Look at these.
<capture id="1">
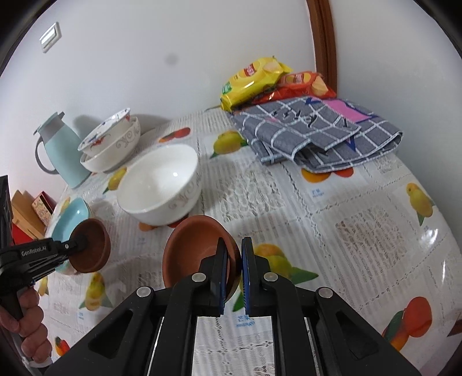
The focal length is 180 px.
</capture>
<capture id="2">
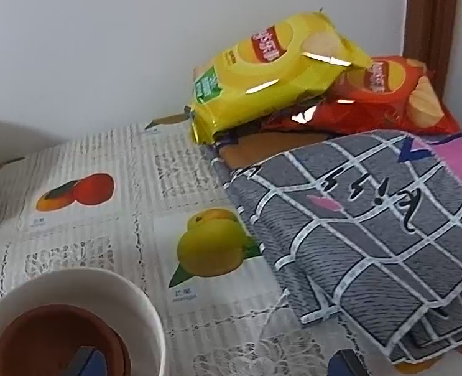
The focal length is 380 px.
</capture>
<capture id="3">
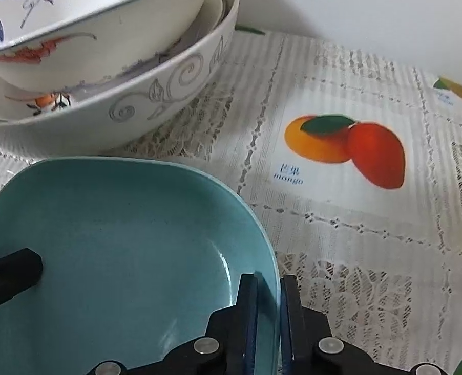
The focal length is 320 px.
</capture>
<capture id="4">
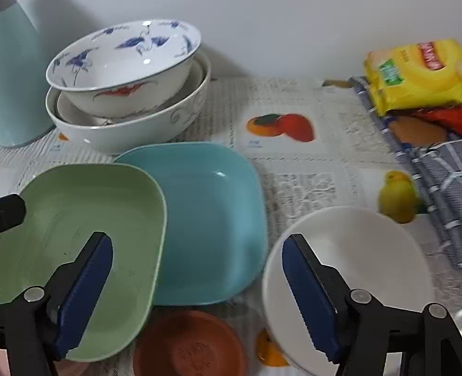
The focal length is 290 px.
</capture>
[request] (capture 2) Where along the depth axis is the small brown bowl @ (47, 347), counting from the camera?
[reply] 17.7 centimeters
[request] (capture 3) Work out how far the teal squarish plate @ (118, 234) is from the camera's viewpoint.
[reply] 14.4 centimeters
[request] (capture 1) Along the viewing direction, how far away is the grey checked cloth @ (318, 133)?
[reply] 23.8 centimeters
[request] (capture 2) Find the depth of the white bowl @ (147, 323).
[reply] 18.5 centimeters
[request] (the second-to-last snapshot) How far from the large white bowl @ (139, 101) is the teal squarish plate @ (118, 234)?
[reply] 6.2 centimeters
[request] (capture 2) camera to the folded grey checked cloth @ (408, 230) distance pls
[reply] 25.2 centimeters
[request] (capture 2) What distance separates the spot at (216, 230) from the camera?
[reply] 29.6 centimeters
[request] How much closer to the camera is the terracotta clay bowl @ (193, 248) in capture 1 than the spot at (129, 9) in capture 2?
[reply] 26.5 centimeters
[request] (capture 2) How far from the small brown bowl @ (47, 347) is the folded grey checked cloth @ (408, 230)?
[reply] 24.5 centimeters
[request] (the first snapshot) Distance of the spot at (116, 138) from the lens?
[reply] 33.1 centimeters
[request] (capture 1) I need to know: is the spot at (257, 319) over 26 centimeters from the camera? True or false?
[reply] False
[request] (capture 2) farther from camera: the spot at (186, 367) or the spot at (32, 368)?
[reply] The spot at (186, 367)
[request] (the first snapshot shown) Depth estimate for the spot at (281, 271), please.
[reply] 16.0 centimeters
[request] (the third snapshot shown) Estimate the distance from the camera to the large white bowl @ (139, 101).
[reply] 13.3 centimeters
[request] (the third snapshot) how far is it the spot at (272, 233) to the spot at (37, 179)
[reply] 12.1 centimeters
